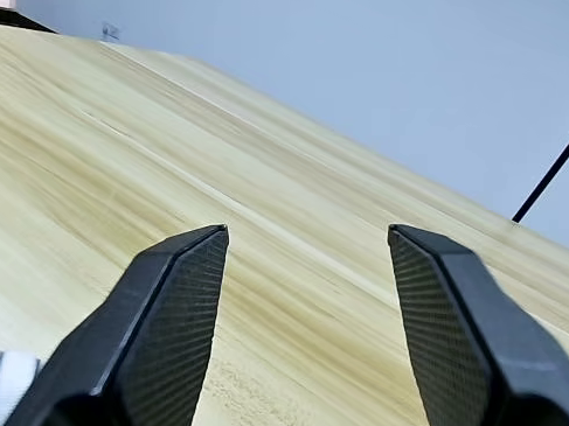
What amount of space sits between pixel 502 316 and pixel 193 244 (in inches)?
2.56

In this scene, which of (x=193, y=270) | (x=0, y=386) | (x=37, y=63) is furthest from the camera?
(x=37, y=63)

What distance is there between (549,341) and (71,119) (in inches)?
17.71

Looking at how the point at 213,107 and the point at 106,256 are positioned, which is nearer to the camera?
the point at 106,256

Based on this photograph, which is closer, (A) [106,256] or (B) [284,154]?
(A) [106,256]

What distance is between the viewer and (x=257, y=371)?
0.664 ft

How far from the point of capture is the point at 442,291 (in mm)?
66

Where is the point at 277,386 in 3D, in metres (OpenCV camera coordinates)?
(-0.004, 0.096, 0.198)

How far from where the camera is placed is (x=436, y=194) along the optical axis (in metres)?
0.660

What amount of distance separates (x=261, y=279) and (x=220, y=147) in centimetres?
25.4

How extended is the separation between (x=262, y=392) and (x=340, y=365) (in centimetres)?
5.8

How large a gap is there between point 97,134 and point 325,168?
0.310 meters

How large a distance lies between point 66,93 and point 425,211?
0.517 m

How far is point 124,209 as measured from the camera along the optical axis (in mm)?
292

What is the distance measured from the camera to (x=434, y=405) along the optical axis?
0.071 metres

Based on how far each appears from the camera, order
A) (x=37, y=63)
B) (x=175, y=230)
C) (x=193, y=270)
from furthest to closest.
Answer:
(x=37, y=63) → (x=175, y=230) → (x=193, y=270)

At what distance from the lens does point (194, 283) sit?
0.269 feet

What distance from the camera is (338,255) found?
1.122 feet

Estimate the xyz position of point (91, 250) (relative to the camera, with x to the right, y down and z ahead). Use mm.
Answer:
(-125, 24, 243)

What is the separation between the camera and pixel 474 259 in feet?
0.231

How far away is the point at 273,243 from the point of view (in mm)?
322

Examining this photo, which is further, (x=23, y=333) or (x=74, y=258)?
(x=74, y=258)

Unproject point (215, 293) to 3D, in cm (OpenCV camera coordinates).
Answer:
(-1.9, 2.2, 9.8)
